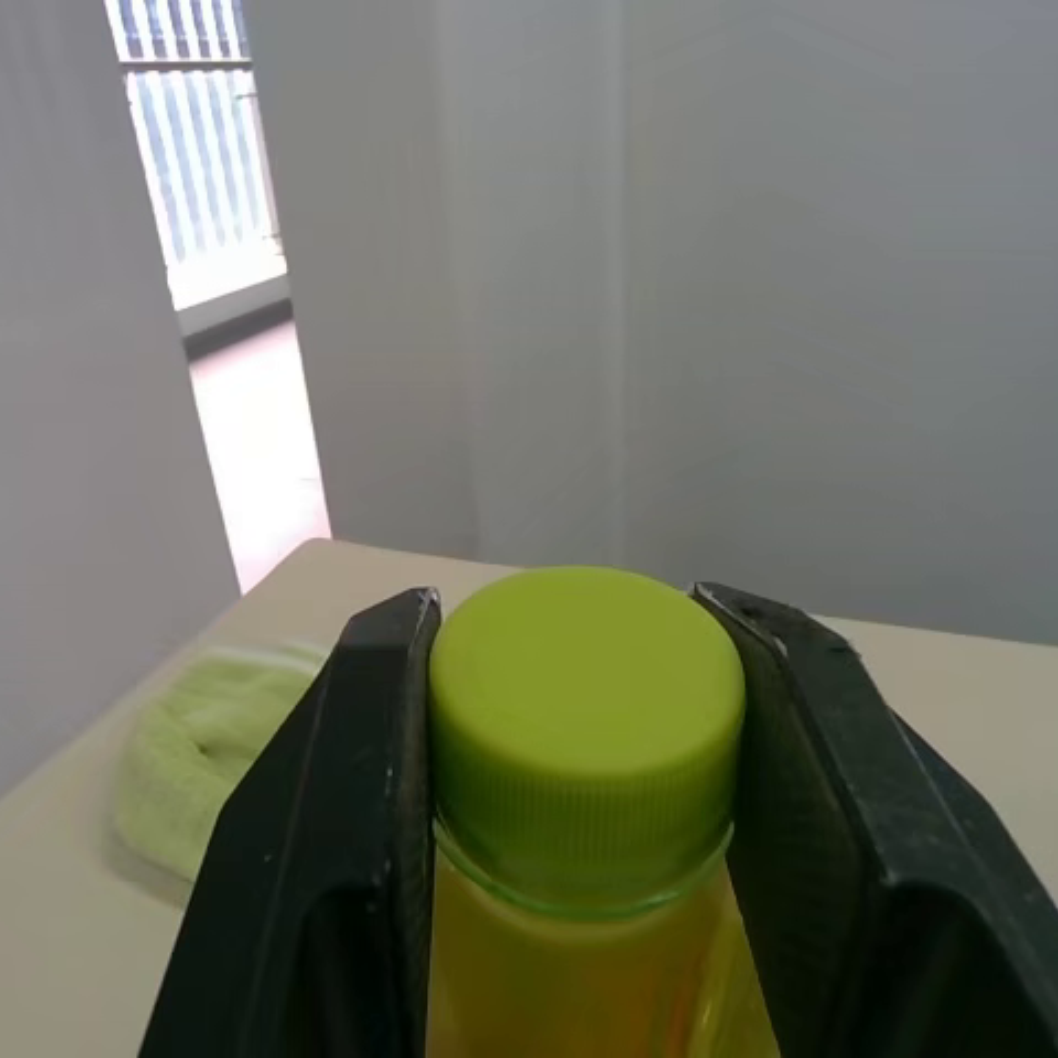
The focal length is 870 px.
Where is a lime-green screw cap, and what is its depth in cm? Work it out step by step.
Position in the image: (585, 684)
Opposite edges: (587, 567), (587, 904)
Apparent size = 904 - 567 = 337 px
Real size ≈ 3.3 cm
Depth = focal length × real size / apparent size = 870 × 3.3 / 337 = 8.5 cm
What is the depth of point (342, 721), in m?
0.070
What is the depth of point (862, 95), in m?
0.799
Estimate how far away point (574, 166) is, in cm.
88.8
